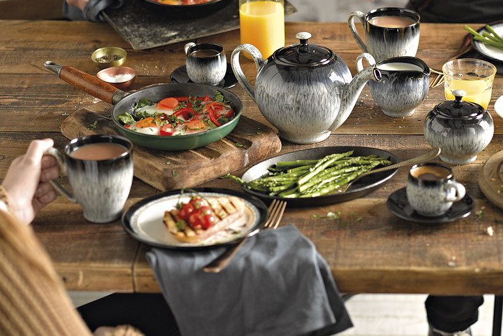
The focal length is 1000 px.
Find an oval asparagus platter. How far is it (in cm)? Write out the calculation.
Pixel: (318, 175)
Edge pixels: (241, 184), (398, 161)
Apparent size = sqrt((398 - 241)^2 + (184 - 161)^2) = 159 px
Physical size ≈ 25.5 cm
Depth = focal length * physical size / apparent size = 1000 * 25.5 / 159 = 160.4 cm
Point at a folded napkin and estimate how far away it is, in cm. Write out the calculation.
Pixel: (250, 301)
Edge pixels: (170, 305), (339, 294)
Apparent size = sqrt((339 - 170)^2 + (305 - 294)^2) = 169 px
Physical size ≈ 24.0 cm
Depth = focal length * physical size / apparent size = 1000 * 24.0 / 169 = 142.0 cm
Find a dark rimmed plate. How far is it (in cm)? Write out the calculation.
Pixel: (320, 154)
Edge pixels: (243, 180), (396, 171)
Apparent size = sqrt((396 - 243)^2 + (180 - 171)^2) = 153 px
Physical size ≈ 24.7 cm
Depth = focal length * physical size / apparent size = 1000 * 24.7 / 153 = 161.4 cm
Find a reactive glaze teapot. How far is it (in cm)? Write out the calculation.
Pixel: (303, 89)
Edge pixels: (232, 67), (355, 102)
Apparent size = sqrt((355 - 232)^2 + (102 - 67)^2) = 128 px
Physical size ≈ 21.4 cm
Depth = focal length * physical size / apparent size = 1000 * 21.4 / 128 = 167.2 cm
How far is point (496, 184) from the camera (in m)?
1.59
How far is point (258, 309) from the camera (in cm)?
141.9
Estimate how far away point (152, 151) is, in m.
1.67
